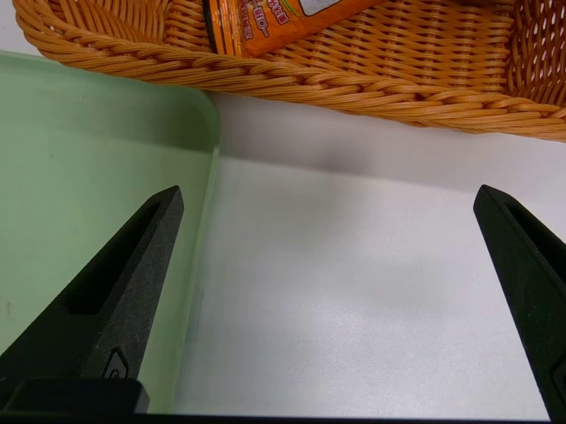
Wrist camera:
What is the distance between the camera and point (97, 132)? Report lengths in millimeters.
~249mm
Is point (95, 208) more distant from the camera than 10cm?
yep
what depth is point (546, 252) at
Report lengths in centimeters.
~8.8cm
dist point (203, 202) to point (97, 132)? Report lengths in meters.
~0.083m
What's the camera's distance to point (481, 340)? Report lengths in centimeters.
~23.2cm
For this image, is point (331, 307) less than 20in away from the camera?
yep
